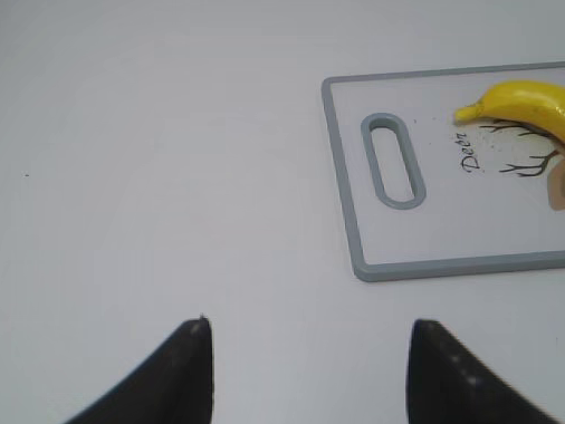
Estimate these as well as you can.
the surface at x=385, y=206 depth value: 42.4 cm
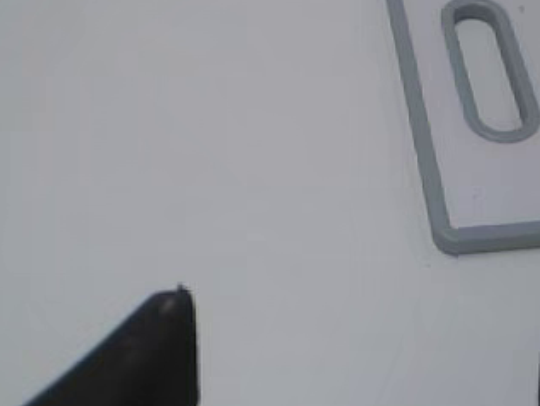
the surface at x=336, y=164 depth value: 42.6 cm
